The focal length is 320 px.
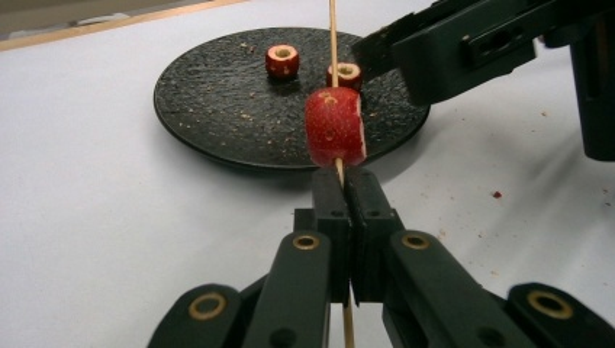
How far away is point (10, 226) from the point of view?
0.168m

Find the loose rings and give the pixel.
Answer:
[283, 61]

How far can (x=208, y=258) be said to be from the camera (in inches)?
6.30

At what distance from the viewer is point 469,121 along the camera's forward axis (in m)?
0.254

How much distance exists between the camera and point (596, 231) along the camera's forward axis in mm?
178

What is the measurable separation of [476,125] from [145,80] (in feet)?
0.939

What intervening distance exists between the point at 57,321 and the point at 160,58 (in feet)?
0.837

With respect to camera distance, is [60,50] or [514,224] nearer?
[514,224]

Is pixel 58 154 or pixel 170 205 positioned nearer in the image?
pixel 170 205

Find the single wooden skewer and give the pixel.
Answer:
(332, 34)

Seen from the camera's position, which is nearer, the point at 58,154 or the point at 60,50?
the point at 58,154

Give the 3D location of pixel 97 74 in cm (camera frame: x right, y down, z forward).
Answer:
(-19.3, -9.2, 28.8)

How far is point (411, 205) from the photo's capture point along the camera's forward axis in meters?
0.189

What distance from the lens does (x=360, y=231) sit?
0.077 meters

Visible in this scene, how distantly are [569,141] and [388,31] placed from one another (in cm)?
17.3

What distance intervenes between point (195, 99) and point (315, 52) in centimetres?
12.9

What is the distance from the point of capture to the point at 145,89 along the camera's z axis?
272mm

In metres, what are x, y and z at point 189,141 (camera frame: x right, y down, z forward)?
(-0.071, -0.020, 0.188)

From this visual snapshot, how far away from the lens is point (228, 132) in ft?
0.690
